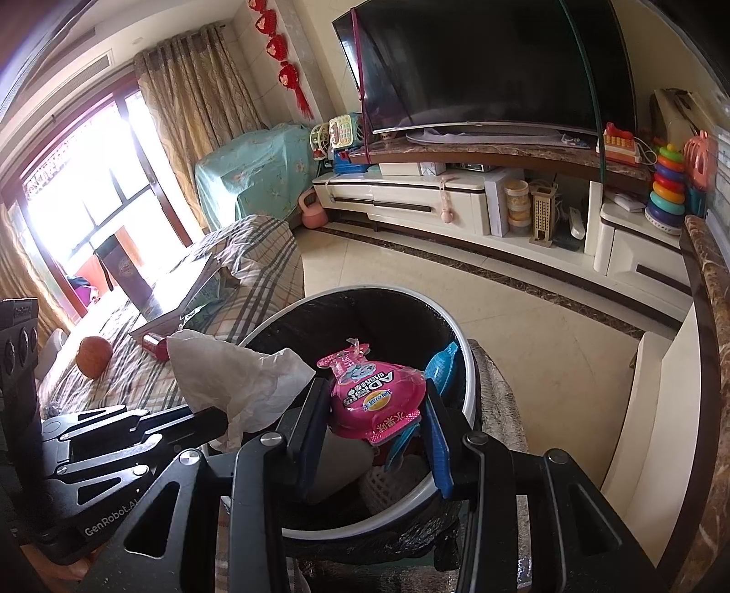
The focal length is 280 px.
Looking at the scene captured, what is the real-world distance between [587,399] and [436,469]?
0.703 metres

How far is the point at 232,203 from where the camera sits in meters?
1.507

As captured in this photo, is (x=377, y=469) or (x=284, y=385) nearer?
(x=284, y=385)

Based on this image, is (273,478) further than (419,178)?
No

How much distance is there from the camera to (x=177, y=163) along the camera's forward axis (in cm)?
170.7

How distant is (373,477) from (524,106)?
3.599 ft

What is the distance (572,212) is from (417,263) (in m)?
0.686

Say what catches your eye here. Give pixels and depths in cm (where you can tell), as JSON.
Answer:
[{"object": "orange fruit", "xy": [94, 357]}, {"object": "tissue", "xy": [233, 379], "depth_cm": 13.8}, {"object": "blue wrapper", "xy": [440, 363], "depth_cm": 17.1}, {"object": "pink snack wrapper", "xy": [374, 395], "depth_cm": 10.6}]

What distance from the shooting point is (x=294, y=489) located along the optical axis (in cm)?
6.4

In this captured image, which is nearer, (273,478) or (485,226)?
(273,478)

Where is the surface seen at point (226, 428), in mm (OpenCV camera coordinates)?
(-83, 66, 137)

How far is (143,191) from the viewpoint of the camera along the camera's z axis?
2527mm

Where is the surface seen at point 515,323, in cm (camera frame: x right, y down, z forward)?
(44.0, 3.1, 77.6)

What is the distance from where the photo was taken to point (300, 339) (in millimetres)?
262

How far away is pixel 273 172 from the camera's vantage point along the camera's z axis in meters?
1.529

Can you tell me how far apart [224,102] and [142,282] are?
2339 mm

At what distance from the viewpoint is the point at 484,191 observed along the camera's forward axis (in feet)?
2.820

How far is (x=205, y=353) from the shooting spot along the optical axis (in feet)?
0.431
